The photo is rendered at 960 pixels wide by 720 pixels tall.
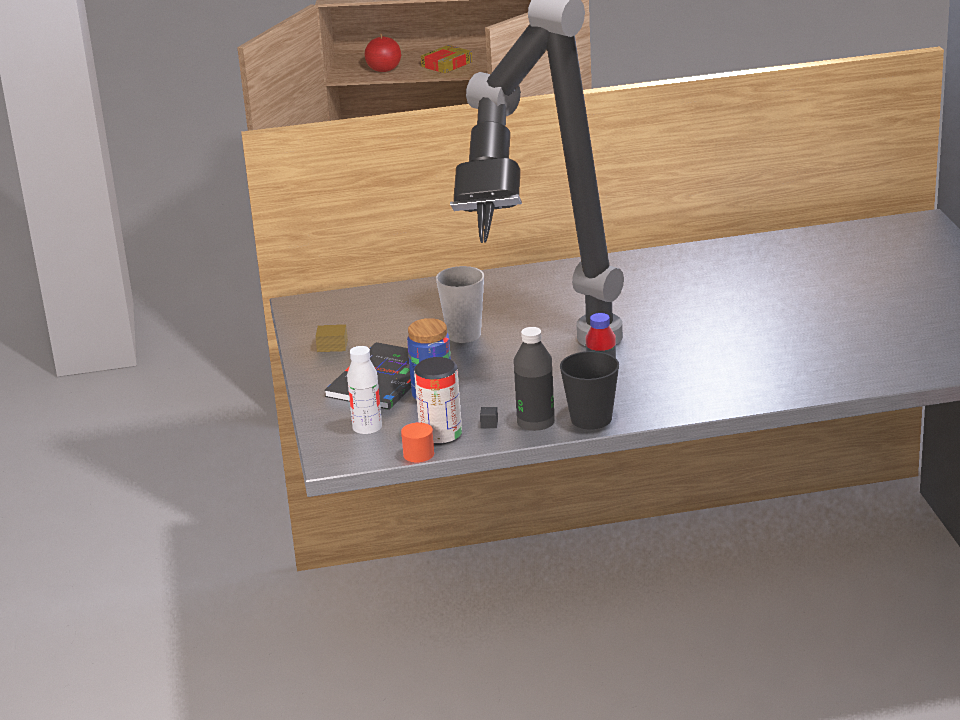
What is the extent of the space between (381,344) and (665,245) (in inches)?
24.41

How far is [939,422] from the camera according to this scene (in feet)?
12.258

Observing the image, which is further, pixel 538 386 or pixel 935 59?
pixel 935 59

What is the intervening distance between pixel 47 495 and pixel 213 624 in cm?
64.8

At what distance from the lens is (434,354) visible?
9.843 ft

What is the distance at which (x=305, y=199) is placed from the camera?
3.417 meters

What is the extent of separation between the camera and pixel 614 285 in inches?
123.54

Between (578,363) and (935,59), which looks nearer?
(578,363)

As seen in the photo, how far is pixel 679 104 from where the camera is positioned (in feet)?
11.365

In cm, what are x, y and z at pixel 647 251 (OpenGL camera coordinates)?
(30.7, 19.9, -349.5)

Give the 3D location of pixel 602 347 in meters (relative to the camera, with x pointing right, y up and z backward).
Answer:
(0.194, 0.020, -3.024)

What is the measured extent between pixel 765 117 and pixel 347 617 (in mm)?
1225

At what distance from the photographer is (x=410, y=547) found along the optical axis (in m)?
3.804

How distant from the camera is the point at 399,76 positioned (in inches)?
163.74

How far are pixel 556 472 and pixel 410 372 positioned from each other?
0.814 metres

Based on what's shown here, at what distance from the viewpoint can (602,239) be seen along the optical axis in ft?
10.142

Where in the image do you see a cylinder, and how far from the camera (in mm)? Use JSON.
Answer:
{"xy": [417, 442], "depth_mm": 2877}
